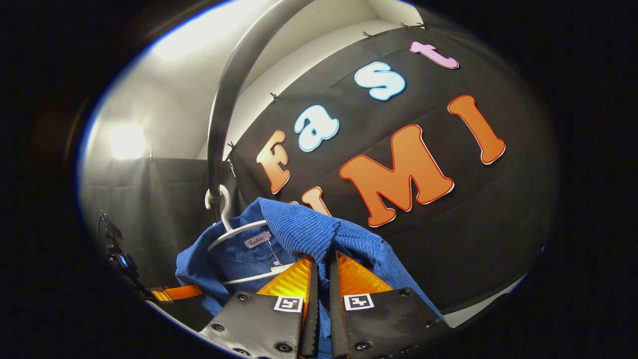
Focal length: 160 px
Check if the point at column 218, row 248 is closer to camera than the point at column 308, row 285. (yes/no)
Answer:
no
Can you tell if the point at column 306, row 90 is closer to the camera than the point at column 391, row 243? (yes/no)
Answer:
no
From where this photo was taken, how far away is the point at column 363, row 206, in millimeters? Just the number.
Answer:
583
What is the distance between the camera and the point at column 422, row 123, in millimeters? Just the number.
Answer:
448
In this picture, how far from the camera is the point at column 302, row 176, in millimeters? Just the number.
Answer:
742
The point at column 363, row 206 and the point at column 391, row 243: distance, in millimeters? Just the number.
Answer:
210
